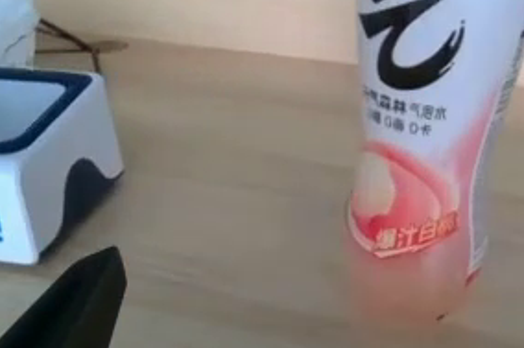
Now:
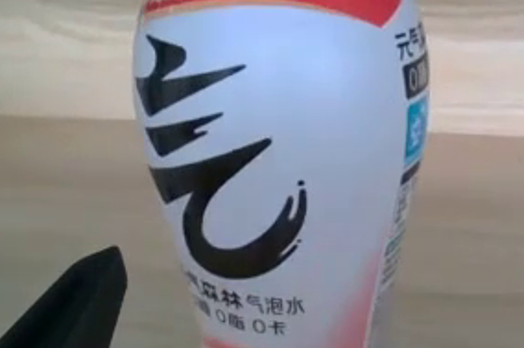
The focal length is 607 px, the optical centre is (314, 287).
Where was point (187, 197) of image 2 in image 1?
[387, 30]
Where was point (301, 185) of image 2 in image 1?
[462, 23]
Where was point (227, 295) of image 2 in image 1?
[397, 103]
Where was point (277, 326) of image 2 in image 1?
[425, 129]
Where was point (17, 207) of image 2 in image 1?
[178, 106]
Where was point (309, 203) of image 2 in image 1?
[464, 36]
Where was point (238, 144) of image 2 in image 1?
out of view
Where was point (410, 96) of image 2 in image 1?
out of view
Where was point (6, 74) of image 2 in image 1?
[167, 5]
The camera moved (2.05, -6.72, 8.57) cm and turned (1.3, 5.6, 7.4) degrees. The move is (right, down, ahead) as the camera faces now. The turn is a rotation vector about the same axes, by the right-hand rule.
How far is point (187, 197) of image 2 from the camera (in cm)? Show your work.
In image 1: (387, 30)
Lens distortion: small
Corrected for the turn = (387, 30) rotated by (-1.3, -5.6, -7.4) degrees = (295, 44)
Shift in y = 44 - 197 = -153 px
Pixels from centre = 44 - 287 = -243 px
Depth = (focal length * move down - pixels from centre * move ahead) / shift = (607 * (-6.72) - (-243) * 8.57) / (-153) = (-4079.04 - (-2082.51)) / (-153) = -1996.53 / (-153) = 13.0 cm
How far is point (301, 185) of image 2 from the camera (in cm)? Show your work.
In image 1: (462, 23)
Lens distortion: small
Corrected for the turn = (462, 23) rotated by (-1.3, -5.6, -7.4) degrees = (366, 31)
Shift in y = 31 - 185 = -154 px
Pixels from centre = 31 - 287 = -256 px
Depth = (focal length * move down - pixels from centre * move ahead) / shift = (607 * (-6.72) - (-256) * 8.57) / (-154) = (-4079.04 - (-2193.92)) / (-154) = -1885.12 / (-154) = 12.2 cm
